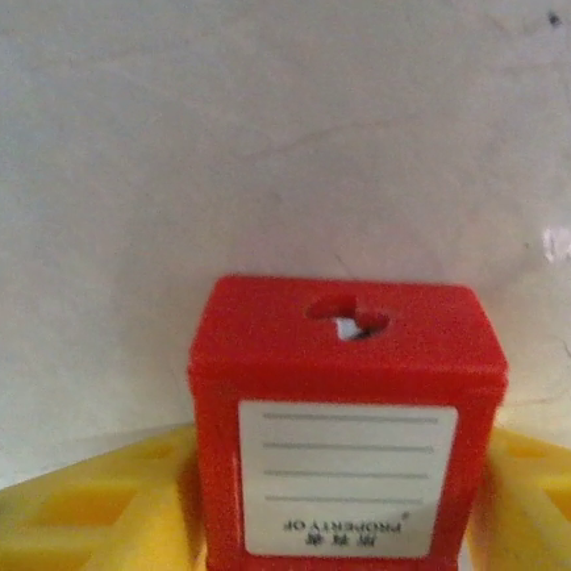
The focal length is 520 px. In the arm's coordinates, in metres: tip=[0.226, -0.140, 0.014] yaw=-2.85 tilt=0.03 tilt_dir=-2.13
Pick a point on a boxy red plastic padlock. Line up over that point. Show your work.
Boxy red plastic padlock: at (347, 426)
Where the gripper would land: (337, 452)
Gap right in the image ~ 0.000 m
Gap up in the image ~ 0.025 m
Image right, in the arm's axes = (cos(yaw), sin(yaw)) = (cos(-2.85), sin(-2.85)) = (-0.958, -0.287)
Image up, in the arm's axes = (-sin(yaw), cos(yaw)) = (0.287, -0.958)
Move = gap right * image right + gap up * image up = 0.000 * (-0.958, -0.287) + 0.025 * (0.287, -0.958) = (0.007, -0.024) m
New position = tip + move = (0.226, -0.140) + (0.007, -0.024) = (0.233, -0.164) m
Length of the move = sqrt(0.007**2 + (-0.024)**2) = 0.025 m
Lined up before moving (within 0.02 m)? 0.025 >= 0.02, so no
